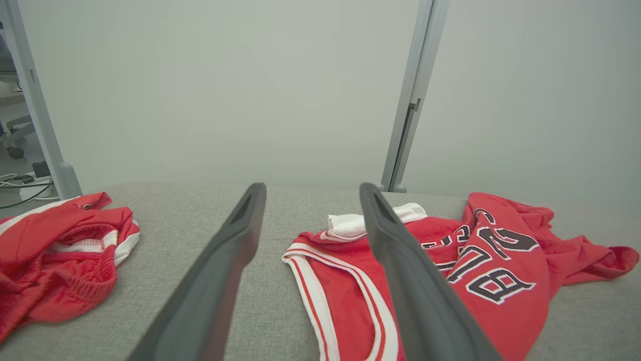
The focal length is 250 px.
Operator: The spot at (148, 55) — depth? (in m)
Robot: 0.588 m
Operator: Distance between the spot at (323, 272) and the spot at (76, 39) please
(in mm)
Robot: 807 mm
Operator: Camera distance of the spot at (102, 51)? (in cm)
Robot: 58.0 cm
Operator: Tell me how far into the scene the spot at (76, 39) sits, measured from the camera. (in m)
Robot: 0.564 m
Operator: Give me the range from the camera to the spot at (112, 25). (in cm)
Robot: 55.6 cm
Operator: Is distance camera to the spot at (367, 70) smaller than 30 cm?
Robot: no
